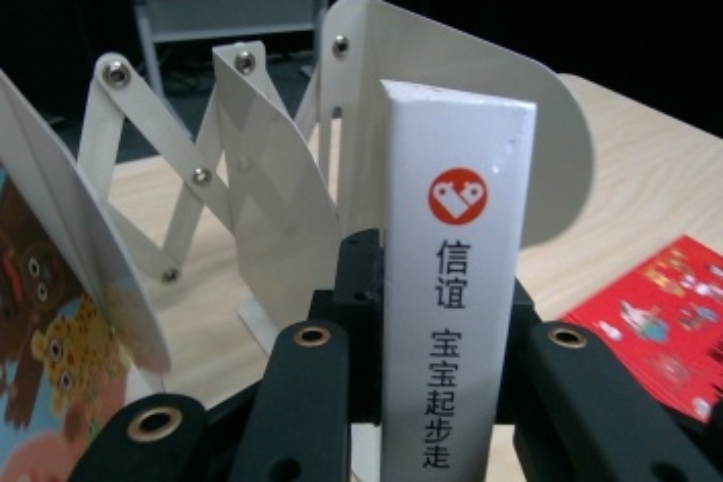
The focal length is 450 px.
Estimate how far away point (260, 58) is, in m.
0.19
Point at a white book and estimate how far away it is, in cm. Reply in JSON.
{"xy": [458, 131], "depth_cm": 5.4}
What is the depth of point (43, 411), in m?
0.15
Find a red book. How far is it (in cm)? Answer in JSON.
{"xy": [703, 329], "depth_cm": 28.7}
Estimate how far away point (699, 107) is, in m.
1.15
